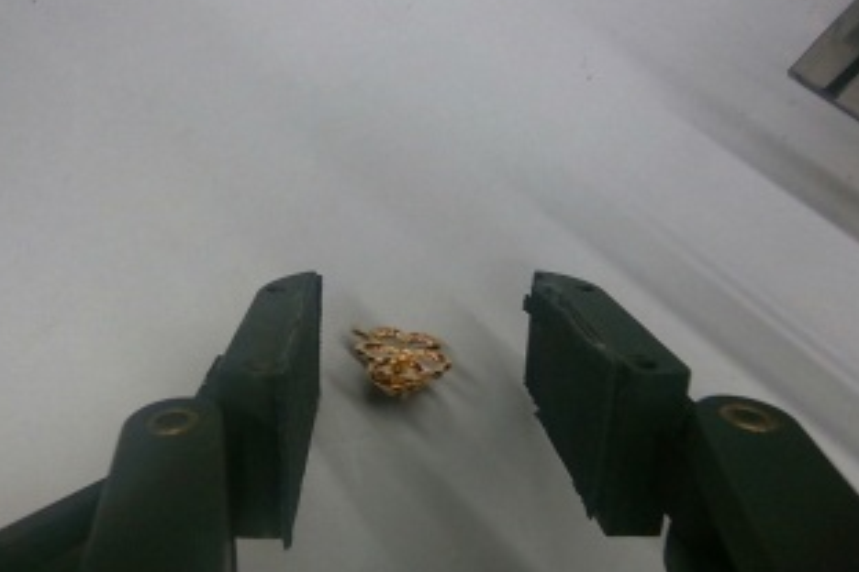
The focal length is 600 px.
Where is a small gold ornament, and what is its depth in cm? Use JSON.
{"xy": [403, 358], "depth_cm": 10.9}
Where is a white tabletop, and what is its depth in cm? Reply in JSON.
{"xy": [67, 163], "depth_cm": 13.5}
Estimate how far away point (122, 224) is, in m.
0.129
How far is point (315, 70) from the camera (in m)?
0.144
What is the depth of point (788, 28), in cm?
14.8
